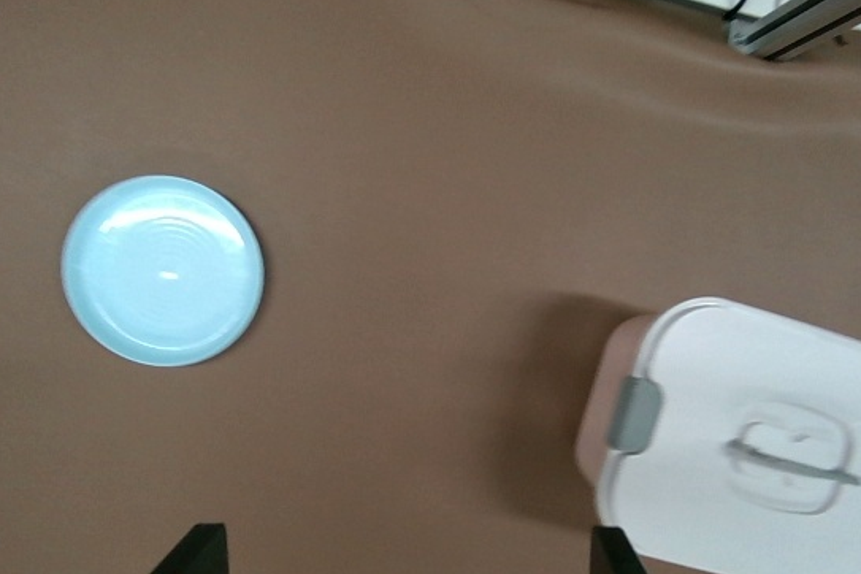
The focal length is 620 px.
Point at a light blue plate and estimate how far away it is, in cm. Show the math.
Pixel: (162, 259)
Endpoints: (62, 271), (262, 271)
Size in pixels = 262 - 62 = 200 px
Actual size ≈ 18.9 cm
Distance from the camera = focal length · actual size / size in pixels = 620 · 18.9 / 200 = 58.6 cm
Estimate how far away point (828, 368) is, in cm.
55.0
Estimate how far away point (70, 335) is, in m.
0.607
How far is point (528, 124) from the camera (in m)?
0.650
